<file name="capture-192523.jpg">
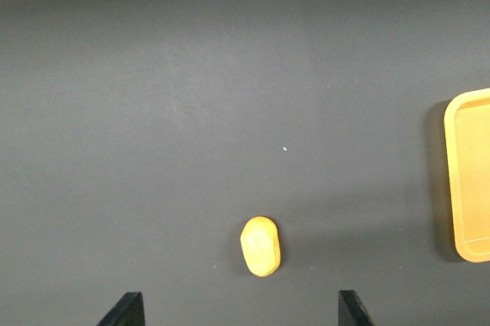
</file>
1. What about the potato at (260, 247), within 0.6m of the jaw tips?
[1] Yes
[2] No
[1] Yes
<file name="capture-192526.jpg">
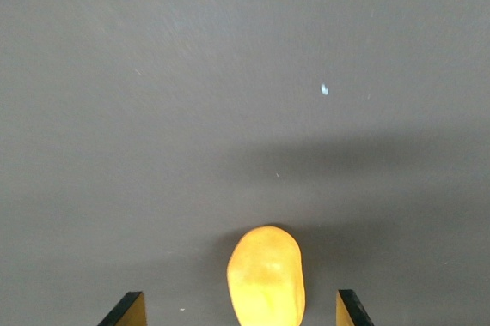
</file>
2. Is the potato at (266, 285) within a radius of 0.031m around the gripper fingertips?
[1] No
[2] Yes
[1] No
